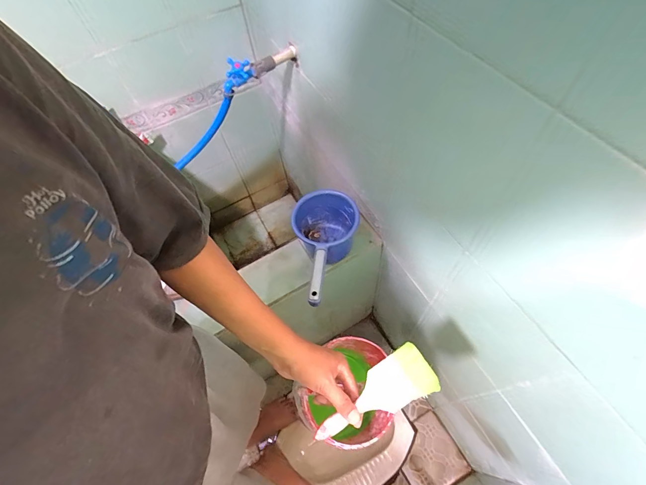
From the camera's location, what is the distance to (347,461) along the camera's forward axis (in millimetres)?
1124

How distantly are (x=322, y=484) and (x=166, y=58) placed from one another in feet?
4.626

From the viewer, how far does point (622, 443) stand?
398mm

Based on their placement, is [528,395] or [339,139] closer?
[528,395]

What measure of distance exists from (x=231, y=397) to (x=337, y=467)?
78.8 cm

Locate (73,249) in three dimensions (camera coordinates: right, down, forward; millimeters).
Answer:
(-151, 4, 195)

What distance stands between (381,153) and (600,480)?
2.092 feet

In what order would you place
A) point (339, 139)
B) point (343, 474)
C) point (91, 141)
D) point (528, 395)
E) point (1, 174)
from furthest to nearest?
point (343, 474)
point (339, 139)
point (528, 395)
point (91, 141)
point (1, 174)

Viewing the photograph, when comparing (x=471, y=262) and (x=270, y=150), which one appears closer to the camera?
(x=471, y=262)

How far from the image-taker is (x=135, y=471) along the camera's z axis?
9.95 inches

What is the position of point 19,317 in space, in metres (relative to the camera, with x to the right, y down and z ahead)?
(-0.157, 0.039, 0.166)

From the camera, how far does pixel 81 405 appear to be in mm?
204

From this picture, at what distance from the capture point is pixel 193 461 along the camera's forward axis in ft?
1.082

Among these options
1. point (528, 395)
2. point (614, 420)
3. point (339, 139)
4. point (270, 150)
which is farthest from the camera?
point (270, 150)

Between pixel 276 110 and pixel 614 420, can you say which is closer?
pixel 614 420

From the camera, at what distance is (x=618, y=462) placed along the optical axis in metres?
0.420

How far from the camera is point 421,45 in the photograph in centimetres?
40.5

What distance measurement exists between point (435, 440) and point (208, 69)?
4.624 ft

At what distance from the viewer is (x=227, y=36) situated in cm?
95.6

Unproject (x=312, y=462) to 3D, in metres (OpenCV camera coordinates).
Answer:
(-0.038, 0.777, 1.139)

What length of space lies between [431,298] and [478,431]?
433 millimetres

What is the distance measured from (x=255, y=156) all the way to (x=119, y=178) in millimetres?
1107

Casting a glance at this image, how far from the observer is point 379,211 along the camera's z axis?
0.732 m
